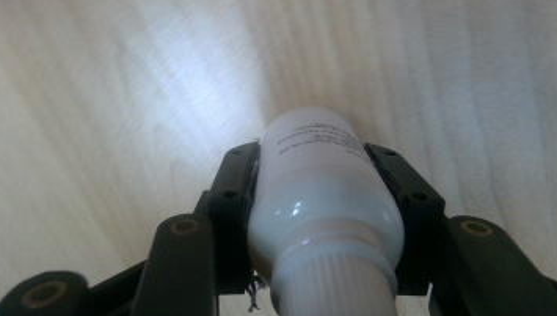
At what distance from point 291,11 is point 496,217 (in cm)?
11.2

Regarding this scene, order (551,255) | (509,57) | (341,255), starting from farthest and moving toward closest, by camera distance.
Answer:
(551,255) > (509,57) > (341,255)

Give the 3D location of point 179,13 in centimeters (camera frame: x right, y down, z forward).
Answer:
(-3.3, -4.9, 11.5)

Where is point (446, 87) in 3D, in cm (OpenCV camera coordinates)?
(5.9, -2.5, 11.9)

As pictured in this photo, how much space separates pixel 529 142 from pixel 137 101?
0.145m

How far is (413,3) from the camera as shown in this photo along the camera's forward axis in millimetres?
110

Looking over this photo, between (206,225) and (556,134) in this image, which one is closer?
(206,225)

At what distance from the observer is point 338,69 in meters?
0.119

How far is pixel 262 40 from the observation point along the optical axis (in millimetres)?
116

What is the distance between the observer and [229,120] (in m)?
0.127

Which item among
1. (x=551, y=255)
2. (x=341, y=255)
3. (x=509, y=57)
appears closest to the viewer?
(x=341, y=255)

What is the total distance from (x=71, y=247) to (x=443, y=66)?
0.555 ft

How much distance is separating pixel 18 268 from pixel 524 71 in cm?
22.5

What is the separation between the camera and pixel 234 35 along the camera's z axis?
0.382 ft

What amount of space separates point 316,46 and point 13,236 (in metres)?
0.155

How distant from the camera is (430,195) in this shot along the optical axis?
77 mm

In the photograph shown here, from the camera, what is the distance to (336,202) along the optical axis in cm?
6.8

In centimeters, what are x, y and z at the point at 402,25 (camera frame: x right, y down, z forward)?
(4.1, -4.4, 11.3)

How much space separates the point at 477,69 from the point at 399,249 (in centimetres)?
7.8

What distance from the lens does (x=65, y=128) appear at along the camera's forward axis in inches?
5.16

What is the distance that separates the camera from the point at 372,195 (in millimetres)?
71

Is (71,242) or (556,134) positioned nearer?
(556,134)
